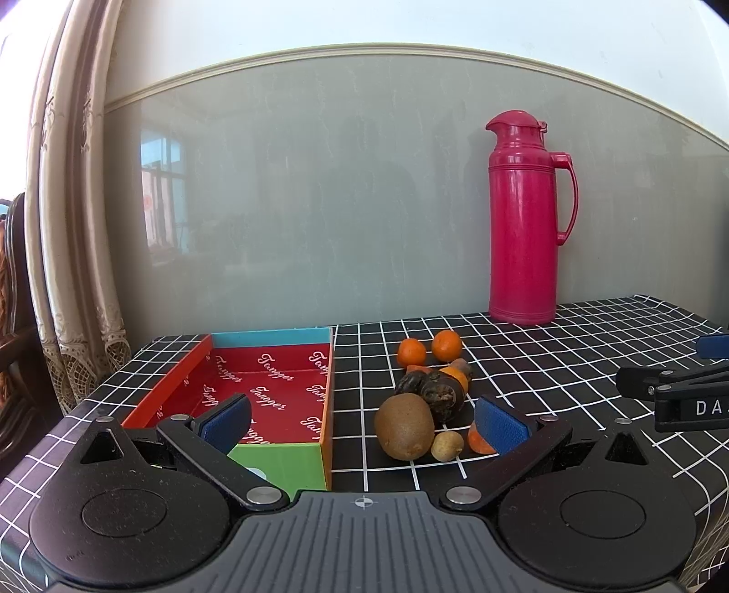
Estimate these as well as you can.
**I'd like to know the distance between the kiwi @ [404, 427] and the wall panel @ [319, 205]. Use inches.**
approx 18.5 in

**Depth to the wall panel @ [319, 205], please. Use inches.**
Roughly 23.9 in.

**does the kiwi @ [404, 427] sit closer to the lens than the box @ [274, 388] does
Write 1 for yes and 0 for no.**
1

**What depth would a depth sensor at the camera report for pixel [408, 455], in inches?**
About 9.8 in from the camera.

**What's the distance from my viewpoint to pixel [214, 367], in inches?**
Maybe 16.8 in.

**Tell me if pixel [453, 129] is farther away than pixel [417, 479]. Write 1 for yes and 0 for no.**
1

